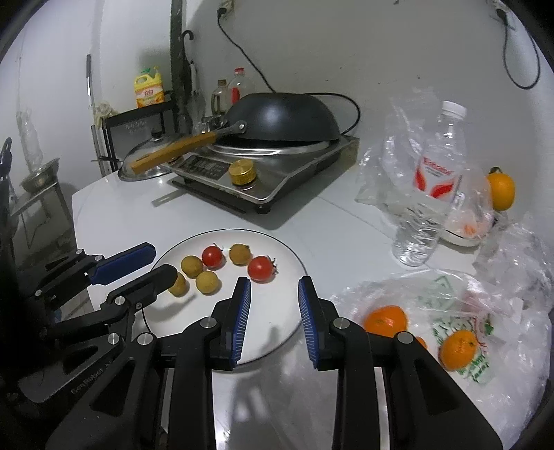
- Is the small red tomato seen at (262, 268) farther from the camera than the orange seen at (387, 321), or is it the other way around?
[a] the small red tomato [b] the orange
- [a] the small red tomato
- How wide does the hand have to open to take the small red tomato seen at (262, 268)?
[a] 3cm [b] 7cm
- [a] 3cm
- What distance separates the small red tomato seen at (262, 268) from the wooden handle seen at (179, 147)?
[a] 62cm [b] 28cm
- [b] 28cm
